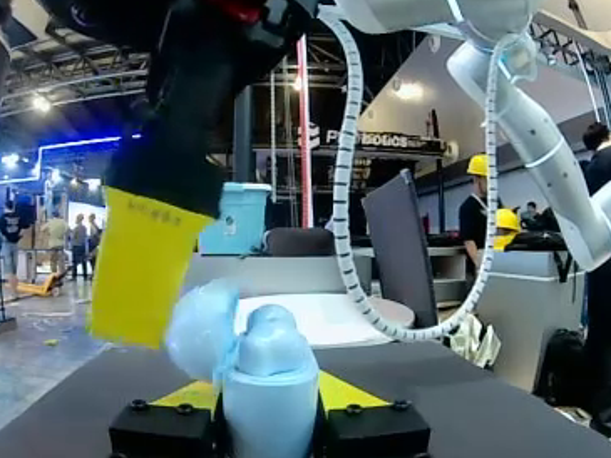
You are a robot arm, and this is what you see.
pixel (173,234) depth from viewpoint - 7.8 cm
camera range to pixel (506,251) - 196.3 cm
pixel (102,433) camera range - 29.5 cm
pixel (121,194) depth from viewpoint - 7.2 cm
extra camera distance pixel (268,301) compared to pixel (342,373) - 71.0 cm
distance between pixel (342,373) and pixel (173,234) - 52.5 cm
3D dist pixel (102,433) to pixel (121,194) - 37.1 cm
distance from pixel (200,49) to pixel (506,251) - 228.9 cm
